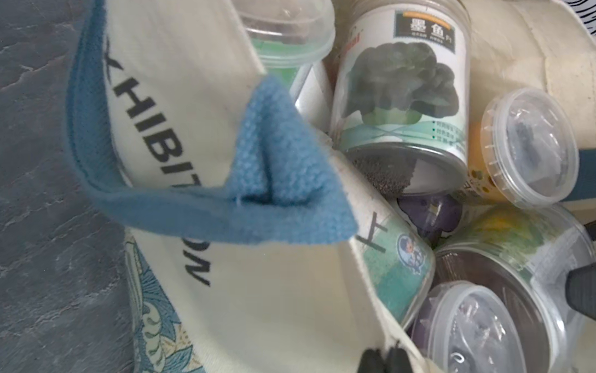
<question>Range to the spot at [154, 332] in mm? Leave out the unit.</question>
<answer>207</answer>
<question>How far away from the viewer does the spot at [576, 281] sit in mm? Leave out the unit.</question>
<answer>150</answer>
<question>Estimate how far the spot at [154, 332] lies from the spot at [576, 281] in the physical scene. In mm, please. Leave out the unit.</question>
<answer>205</answer>
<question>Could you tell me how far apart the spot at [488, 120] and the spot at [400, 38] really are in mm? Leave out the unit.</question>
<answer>66</answer>
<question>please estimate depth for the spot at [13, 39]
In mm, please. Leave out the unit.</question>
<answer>295</answer>
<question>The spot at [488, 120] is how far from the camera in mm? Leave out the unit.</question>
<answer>187</answer>
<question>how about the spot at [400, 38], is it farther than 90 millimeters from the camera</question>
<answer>Yes.</answer>
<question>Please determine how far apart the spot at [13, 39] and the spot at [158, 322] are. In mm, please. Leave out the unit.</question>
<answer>219</answer>
